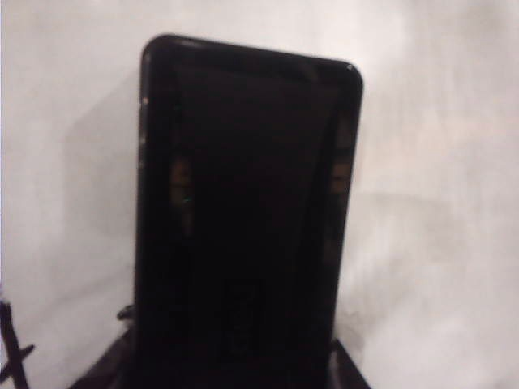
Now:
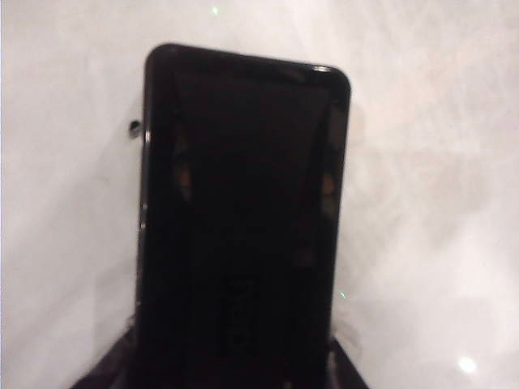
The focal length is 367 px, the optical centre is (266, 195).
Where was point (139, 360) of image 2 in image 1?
on the gripper
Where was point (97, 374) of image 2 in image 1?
on the gripper
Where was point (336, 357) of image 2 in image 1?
on the gripper
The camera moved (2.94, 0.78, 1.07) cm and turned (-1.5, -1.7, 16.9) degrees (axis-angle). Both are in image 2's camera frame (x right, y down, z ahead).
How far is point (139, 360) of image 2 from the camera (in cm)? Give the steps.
Same point in image 1: it moves with the camera, so can't triangulate
Estimated depth ≈ 8.5 cm
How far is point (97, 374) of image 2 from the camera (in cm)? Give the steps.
Same point in image 1: it moves with the camera, so can't triangulate
Estimated depth ≈ 7.8 cm
